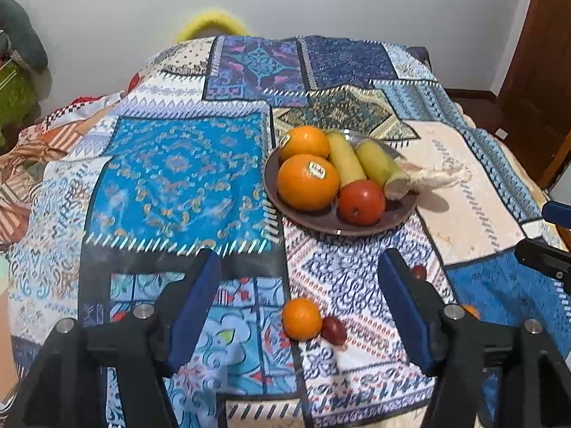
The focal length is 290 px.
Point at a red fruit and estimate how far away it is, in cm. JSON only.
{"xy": [361, 199], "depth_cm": 28.9}
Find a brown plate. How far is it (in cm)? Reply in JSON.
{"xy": [324, 220], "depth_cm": 31.2}
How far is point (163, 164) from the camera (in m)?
0.34
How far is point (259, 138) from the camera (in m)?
0.41
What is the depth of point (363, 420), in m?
0.17
